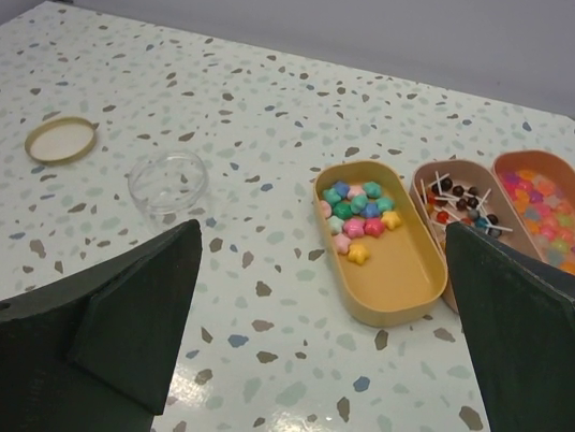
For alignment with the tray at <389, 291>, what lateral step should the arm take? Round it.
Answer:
About 7 cm right, I think.
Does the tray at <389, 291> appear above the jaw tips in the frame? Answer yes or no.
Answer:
No.
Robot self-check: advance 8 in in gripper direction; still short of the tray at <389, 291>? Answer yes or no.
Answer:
No
